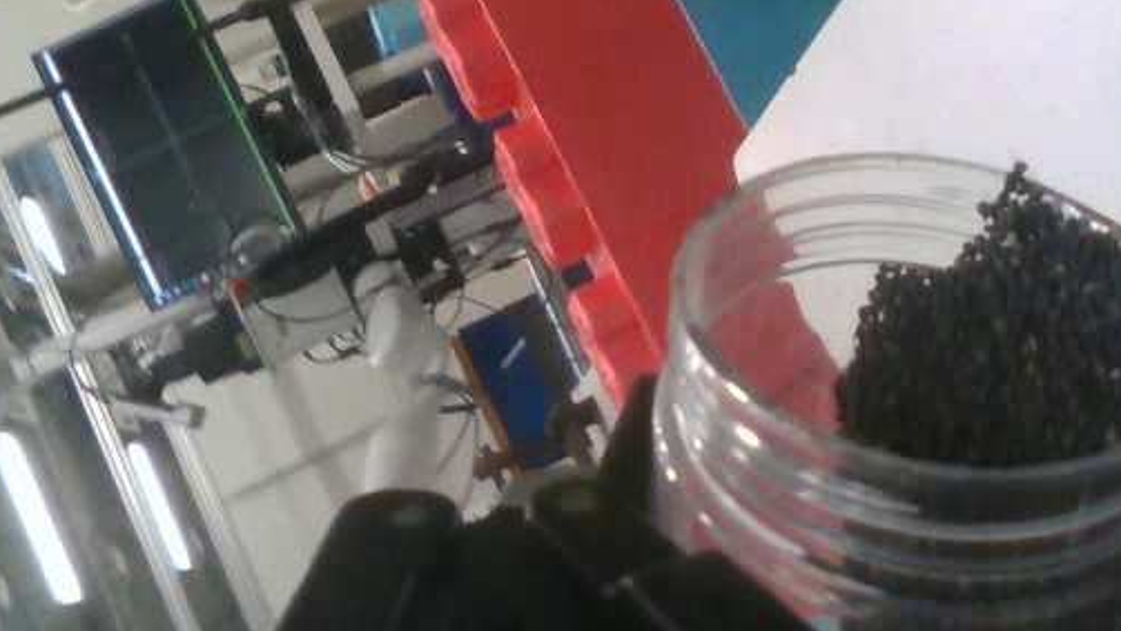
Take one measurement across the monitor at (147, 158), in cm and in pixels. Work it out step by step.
Real size ~ 27.5 cm
Endpoints: (91, 185), (244, 112)
Size in pixels = sqrt((244 - 91)**2 + (185 - 112)**2) = 170 px
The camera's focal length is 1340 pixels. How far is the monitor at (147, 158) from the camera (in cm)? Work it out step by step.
Distance = focal length * real size / size in pixels = 1340 * 27.5 / 170 = 216.8 cm
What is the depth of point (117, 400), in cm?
185.9
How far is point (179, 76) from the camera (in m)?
2.32
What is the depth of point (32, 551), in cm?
406.9
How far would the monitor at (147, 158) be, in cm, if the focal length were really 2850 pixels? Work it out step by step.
Distance = focal length * real size / size in pixels = 2850 * 27.5 / 170 = 461.0 cm
